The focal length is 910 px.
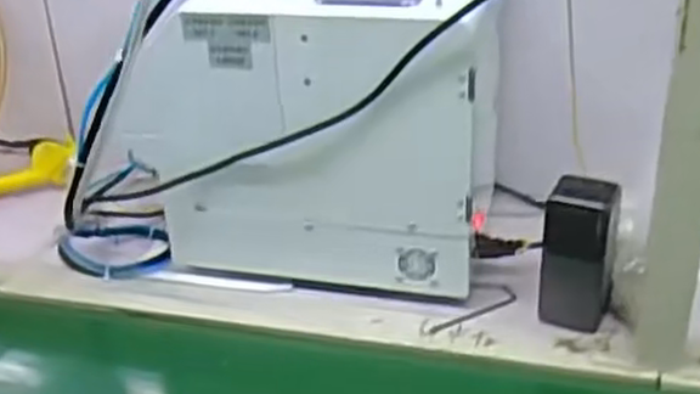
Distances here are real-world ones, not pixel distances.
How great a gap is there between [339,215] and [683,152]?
30.2 centimetres

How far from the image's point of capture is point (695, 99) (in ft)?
2.138

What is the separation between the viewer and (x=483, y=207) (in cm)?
96.1

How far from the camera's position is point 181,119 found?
833mm

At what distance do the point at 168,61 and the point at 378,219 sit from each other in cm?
23.4

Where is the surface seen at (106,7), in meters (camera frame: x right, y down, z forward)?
(-0.297, -0.230, 1.092)

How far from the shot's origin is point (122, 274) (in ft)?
3.030

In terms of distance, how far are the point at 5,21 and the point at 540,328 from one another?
0.691m

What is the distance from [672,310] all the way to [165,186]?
45.9 centimetres

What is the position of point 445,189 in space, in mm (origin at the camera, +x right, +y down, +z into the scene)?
(81, -7, 781)

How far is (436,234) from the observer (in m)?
0.802

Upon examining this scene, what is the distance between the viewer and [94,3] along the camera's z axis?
1.084m

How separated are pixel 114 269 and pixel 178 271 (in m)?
0.065

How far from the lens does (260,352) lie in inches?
36.44

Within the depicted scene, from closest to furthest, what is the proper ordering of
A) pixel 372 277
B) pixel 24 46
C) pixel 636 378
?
pixel 636 378
pixel 372 277
pixel 24 46

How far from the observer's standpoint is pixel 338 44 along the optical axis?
75.1cm

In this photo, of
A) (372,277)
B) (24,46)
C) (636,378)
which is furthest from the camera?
(24,46)

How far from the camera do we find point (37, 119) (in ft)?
3.568

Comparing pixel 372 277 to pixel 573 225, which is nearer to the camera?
pixel 573 225

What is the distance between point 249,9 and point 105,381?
398 mm

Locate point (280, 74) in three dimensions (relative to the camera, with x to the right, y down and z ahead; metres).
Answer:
(-0.060, -0.105, 0.776)

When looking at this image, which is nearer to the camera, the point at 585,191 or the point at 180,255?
the point at 585,191
